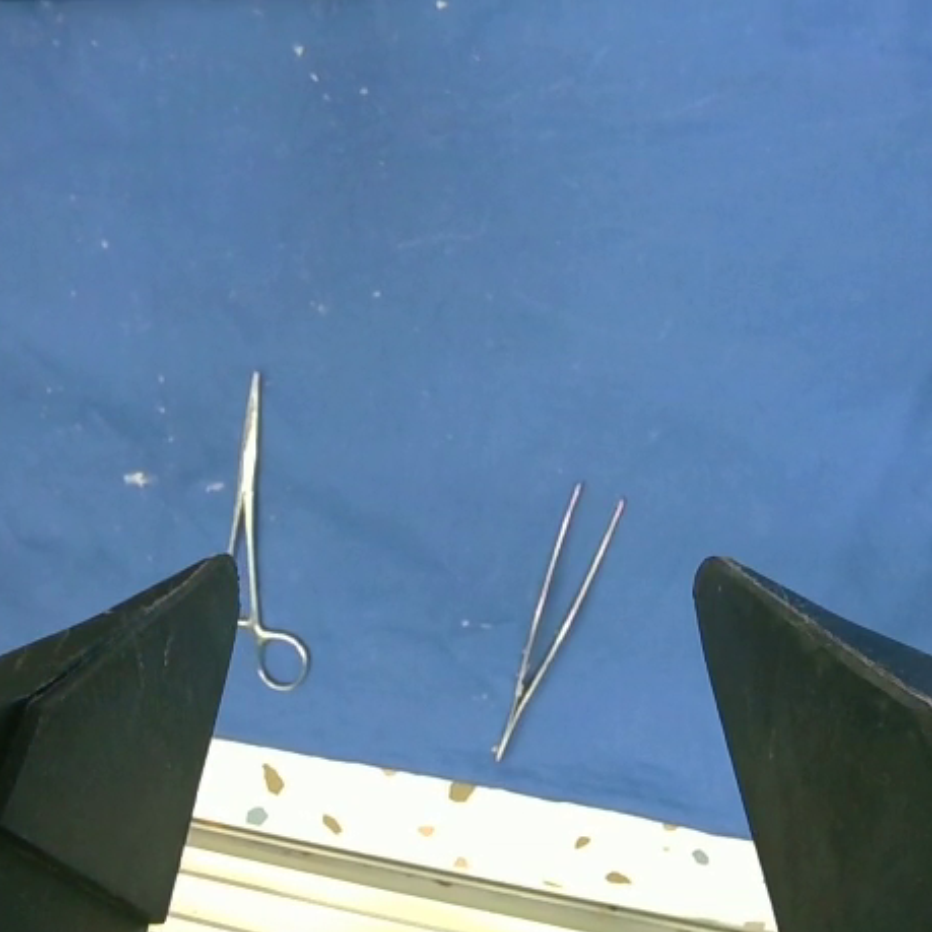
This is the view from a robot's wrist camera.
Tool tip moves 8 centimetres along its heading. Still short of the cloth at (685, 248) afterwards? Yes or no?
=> Yes
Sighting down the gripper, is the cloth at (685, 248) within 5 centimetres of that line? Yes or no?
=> No
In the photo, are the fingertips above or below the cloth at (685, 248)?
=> Below
